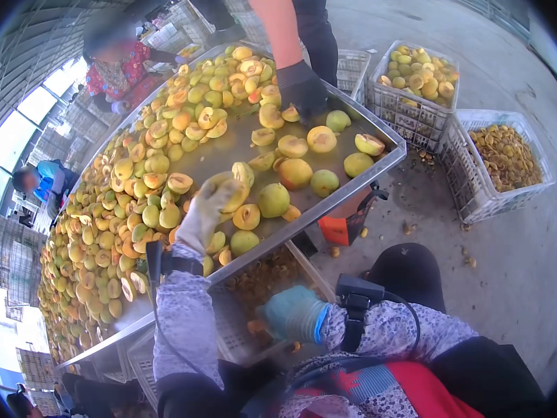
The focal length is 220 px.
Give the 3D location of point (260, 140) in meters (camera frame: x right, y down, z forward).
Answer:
(-0.042, -0.164, 0.496)

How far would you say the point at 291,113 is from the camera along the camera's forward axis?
0.481 meters

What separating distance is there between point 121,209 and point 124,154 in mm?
441

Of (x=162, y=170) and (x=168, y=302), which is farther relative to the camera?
(x=162, y=170)

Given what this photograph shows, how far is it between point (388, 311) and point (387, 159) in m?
0.259

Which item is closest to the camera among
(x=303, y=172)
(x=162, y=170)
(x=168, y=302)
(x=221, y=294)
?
(x=168, y=302)

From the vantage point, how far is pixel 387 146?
39.4 centimetres

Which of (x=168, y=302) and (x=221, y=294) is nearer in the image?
(x=168, y=302)

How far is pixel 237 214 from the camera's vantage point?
1.414ft

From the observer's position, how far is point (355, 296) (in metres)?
0.259

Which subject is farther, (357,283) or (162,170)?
(162,170)

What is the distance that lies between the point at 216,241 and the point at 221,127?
0.325m

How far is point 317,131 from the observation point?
1.438ft

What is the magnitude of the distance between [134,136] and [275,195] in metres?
0.891

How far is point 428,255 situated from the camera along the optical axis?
0.942 feet

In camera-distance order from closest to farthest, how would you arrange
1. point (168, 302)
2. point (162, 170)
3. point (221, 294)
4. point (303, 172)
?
point (168, 302) < point (303, 172) < point (162, 170) < point (221, 294)

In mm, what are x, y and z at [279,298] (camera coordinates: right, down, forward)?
(1, 139, 316)

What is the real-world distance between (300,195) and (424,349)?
35.9 centimetres

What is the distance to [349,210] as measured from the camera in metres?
0.741

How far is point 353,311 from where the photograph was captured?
9.89 inches

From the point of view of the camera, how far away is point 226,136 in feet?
2.028

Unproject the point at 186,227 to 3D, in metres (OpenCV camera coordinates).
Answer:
(-0.152, 0.030, 0.332)

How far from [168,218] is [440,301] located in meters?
0.596
